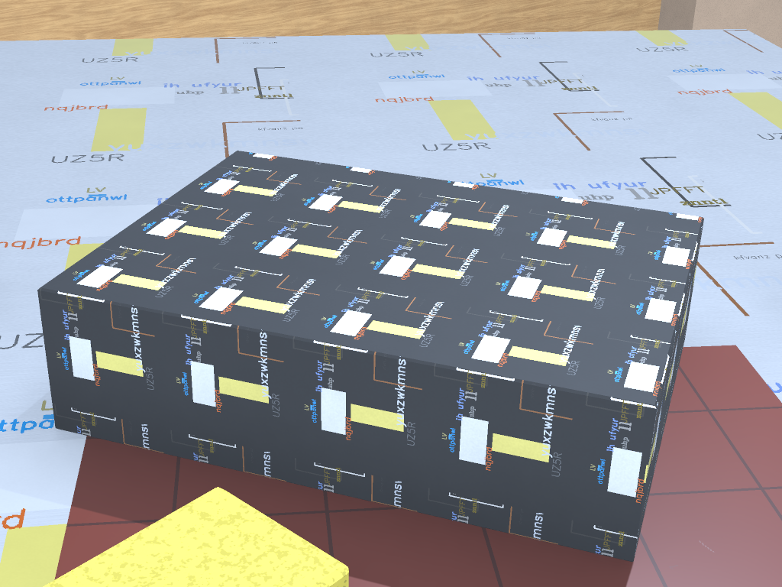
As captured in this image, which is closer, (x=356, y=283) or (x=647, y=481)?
(x=647, y=481)

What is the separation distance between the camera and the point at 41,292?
41.3 centimetres

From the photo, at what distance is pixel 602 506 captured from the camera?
0.372 m

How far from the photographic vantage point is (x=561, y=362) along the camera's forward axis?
0.373m

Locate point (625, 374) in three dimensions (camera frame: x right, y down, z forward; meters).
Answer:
(0.077, 0.026, 0.367)

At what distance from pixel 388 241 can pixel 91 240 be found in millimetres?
216

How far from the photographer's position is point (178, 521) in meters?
0.335

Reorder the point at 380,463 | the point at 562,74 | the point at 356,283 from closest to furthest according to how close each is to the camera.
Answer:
1. the point at 380,463
2. the point at 356,283
3. the point at 562,74

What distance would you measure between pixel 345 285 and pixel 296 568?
0.131 m

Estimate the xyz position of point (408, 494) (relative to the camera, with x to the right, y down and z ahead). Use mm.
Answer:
(6, 71, 396)

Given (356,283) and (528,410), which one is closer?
(528,410)

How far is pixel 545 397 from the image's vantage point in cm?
36.1

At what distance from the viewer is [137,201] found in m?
0.654

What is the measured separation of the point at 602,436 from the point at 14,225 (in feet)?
1.269

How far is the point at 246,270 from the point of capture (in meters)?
0.431

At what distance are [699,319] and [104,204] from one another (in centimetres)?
33.8

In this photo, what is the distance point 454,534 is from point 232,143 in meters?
0.424

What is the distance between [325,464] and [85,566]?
0.355 feet

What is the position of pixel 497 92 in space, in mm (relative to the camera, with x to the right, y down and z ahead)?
(82, -155, 870)

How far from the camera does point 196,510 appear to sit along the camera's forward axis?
1.115 feet

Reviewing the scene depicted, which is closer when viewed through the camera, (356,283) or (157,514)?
(157,514)

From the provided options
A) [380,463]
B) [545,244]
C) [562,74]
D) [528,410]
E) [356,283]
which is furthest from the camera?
[562,74]

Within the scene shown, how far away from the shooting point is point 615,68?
3.091ft
